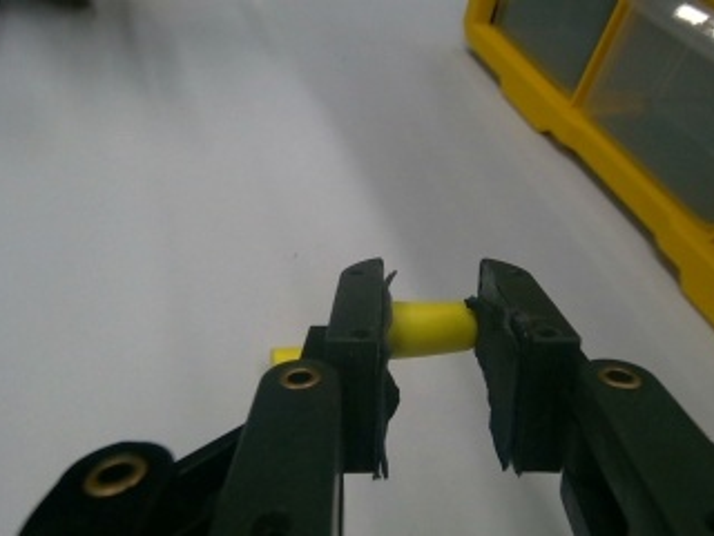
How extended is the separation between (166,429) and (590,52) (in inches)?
11.52

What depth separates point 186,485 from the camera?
0.204 feet

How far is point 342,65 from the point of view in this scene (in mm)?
346

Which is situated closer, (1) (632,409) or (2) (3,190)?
(1) (632,409)

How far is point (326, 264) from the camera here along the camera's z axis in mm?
220

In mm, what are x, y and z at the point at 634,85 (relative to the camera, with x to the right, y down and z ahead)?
(151, -99, 252)

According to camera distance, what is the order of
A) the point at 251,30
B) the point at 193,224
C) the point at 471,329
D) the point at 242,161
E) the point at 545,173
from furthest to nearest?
the point at 251,30
the point at 545,173
the point at 242,161
the point at 193,224
the point at 471,329

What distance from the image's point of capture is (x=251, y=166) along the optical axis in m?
0.261

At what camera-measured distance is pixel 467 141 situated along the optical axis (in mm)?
301

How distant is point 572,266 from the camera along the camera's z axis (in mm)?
236

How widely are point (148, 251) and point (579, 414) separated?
7.58 inches

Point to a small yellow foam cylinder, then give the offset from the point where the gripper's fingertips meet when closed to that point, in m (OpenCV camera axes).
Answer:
[431, 327], offset (-0.002, 0.005, -0.016)

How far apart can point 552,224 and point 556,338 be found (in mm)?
200

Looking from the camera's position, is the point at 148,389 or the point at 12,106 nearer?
the point at 148,389

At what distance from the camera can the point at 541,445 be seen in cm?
7.7

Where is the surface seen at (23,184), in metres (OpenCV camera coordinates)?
(-0.153, -0.039, 0.234)

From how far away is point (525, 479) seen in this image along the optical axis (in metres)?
0.164

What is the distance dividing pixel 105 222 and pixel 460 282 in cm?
16.2
